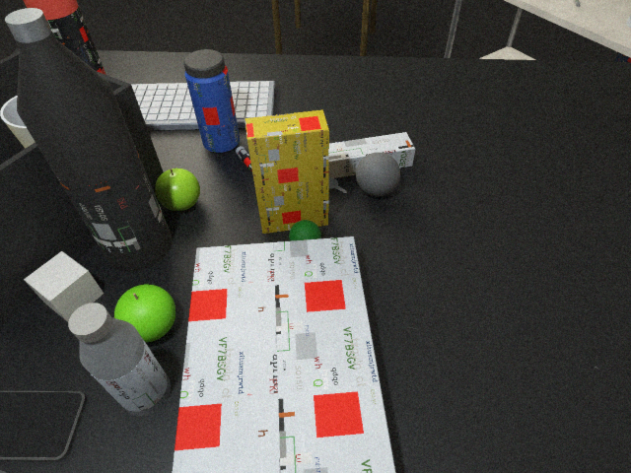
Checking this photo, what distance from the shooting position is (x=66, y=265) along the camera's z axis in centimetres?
53.9

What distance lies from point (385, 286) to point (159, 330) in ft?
0.896

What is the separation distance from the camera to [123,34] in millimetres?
2313

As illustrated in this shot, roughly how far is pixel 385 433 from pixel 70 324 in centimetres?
28.4

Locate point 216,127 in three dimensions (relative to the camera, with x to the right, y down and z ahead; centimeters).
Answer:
(-15.3, -16.8, 70.1)

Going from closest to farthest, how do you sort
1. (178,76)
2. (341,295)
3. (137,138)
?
(341,295), (137,138), (178,76)

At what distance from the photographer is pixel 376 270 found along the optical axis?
0.590 m

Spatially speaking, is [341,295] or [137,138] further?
[137,138]

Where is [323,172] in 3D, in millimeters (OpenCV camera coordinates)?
(10, -79, 564)

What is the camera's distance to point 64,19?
2.438ft

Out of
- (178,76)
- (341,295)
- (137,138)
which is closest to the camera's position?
(341,295)

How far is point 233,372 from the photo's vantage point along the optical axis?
44.7 centimetres

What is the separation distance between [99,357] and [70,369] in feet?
0.541

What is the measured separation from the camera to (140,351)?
0.412 m

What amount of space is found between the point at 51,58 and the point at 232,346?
313 mm

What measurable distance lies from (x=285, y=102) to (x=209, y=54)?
0.675ft

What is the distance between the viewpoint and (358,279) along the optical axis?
51.5 cm

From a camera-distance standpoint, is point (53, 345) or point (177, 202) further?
point (177, 202)

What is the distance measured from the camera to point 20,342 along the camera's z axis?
0.532 meters

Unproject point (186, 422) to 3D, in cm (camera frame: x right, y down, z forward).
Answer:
(-11.8, 17.1, 41.7)

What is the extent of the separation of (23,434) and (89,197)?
248 mm

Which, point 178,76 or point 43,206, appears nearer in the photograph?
point 43,206

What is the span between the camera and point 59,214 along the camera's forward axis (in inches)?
21.84
